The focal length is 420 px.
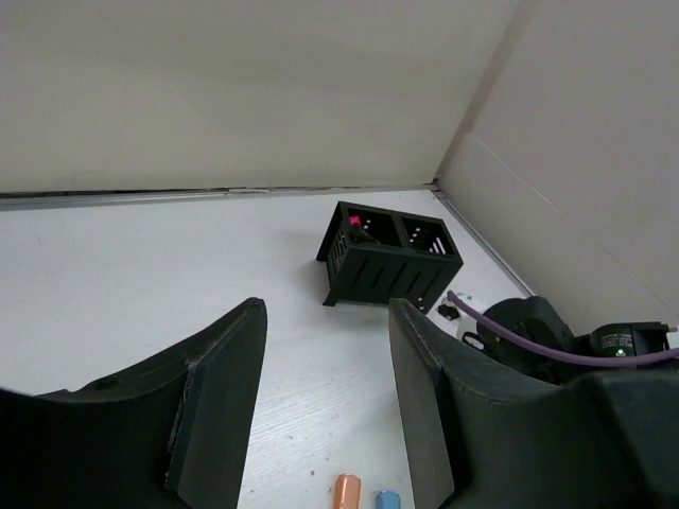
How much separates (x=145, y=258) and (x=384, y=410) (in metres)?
0.404

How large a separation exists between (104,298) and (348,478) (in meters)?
0.379

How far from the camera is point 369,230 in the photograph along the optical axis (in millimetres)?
659

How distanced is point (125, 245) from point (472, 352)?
625 millimetres

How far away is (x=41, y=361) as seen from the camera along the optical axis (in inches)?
17.95

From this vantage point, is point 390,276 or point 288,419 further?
point 390,276

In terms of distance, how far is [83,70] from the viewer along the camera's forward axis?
548mm

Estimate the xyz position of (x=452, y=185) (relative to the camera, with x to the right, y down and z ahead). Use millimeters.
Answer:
(283, -195, 1067)

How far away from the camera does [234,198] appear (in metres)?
0.770

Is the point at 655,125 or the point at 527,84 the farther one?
the point at 527,84

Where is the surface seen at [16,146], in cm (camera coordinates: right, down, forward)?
(-45.6, -15.9, 57.4)

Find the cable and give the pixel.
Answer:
(530, 348)

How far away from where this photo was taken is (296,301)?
637 mm

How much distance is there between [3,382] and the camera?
0.430m

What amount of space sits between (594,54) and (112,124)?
822 millimetres

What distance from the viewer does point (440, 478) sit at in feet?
0.247

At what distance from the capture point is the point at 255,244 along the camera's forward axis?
0.699 m

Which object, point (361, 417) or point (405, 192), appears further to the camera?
point (405, 192)
